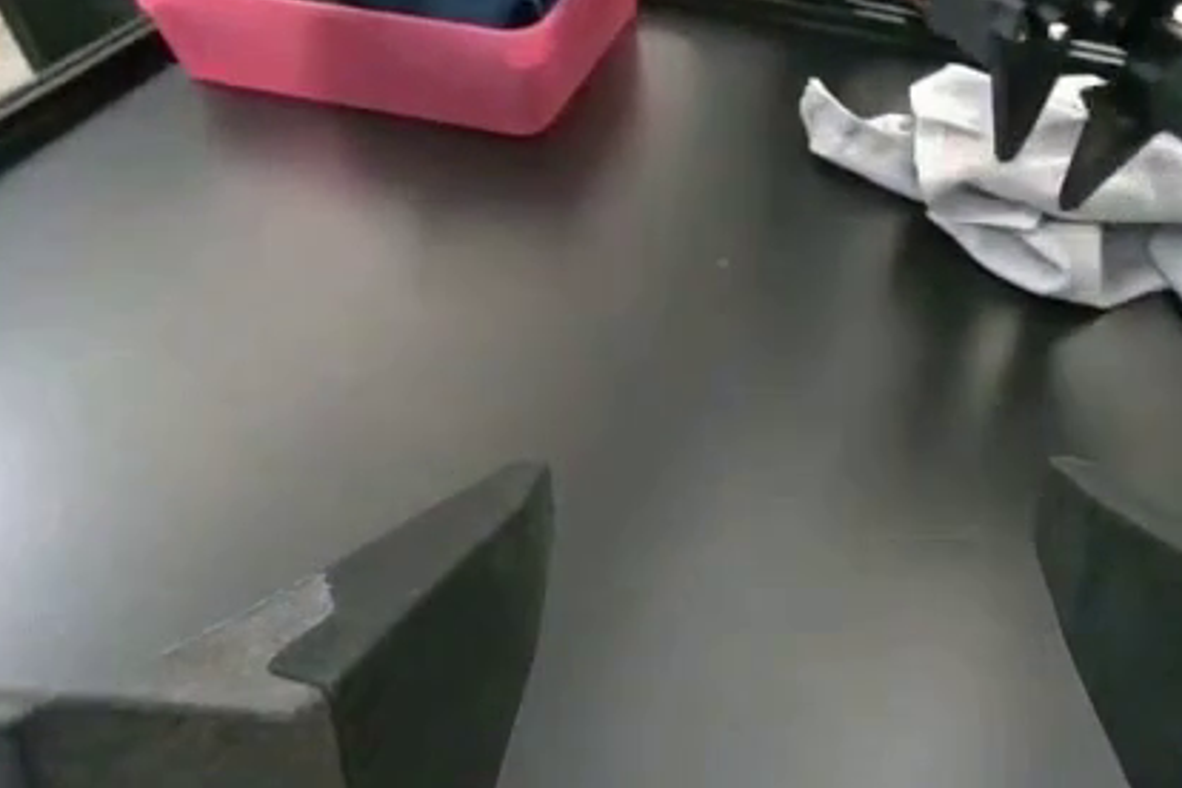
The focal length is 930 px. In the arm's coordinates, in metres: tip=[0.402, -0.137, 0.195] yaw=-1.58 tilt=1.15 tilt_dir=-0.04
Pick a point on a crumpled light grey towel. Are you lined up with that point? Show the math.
Crumpled light grey towel: at (1100, 206)
Spot straight below the gripper: below the picture
Gap right in the picture ≈ 0.174 m
Gap up in the picture ≈ 0.276 m
Picture right, in the arm's axes = (cos(yaw), sin(yaw)) = (cos(-1.58), sin(-1.58)) = (-0.009, -1.000)
Picture up, in the arm's axes = (-sin(yaw), cos(yaw)) = (1.000, -0.009)
Move = gap right * picture right + gap up * picture up = 0.174 * (-0.009, -1.000) + 0.276 * (1.000, -0.009) = (0.274, -0.176) m
New position = tip + move = (0.402, -0.137) + (0.274, -0.176) = (0.676, -0.313) m
Length of the move = sqrt(0.274^2 + (-0.176)^2) = 0.326 m
Lined up (within 0.02 m)? 0.326 >= 0.02, so no
